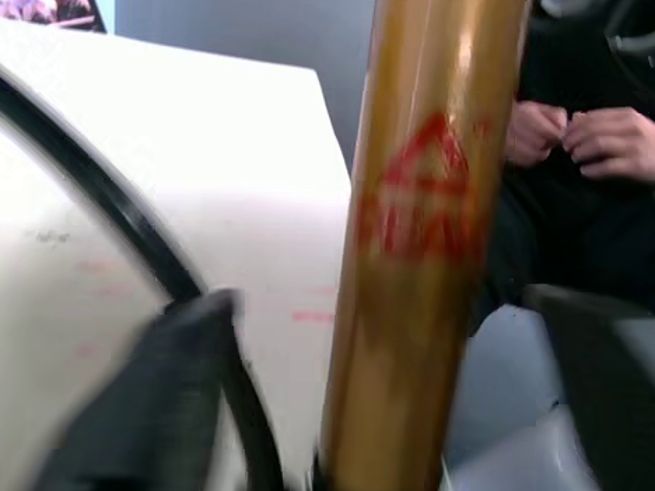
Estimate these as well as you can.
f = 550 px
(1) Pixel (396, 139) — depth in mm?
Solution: 91 mm
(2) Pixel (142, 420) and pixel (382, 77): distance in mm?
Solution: 60 mm
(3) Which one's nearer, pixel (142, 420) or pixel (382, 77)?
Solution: pixel (142, 420)
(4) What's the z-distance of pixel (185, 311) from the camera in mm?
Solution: 86 mm
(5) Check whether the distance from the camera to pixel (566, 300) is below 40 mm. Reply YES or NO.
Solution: NO
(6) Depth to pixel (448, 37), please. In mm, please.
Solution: 84 mm
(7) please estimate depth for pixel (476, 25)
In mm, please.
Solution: 85 mm
